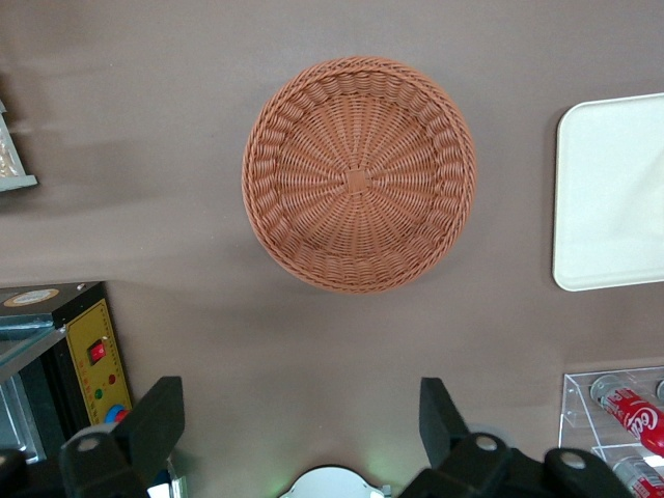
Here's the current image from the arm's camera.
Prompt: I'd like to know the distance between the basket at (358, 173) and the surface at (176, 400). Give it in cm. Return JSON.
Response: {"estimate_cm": 43.4}

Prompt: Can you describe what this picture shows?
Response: A round wicker basket sits on a plain grey-brown surface with a white tray to its right, a clear bin of red bottles at the lower right, a black and yellow machine at the lower left, and dark gripper fingers along the bottom edge.

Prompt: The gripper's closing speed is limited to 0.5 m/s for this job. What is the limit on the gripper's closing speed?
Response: 0.5 m/s

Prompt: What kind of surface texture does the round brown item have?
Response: It has a woven wicker texture with strands radiating out from the center.

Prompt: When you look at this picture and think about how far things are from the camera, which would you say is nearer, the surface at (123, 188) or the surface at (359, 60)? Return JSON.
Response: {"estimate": "surface at (359, 60)"}

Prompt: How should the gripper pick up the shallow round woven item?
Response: Grip it gently by its raised rim so the woven strands aren't crushed or bent.

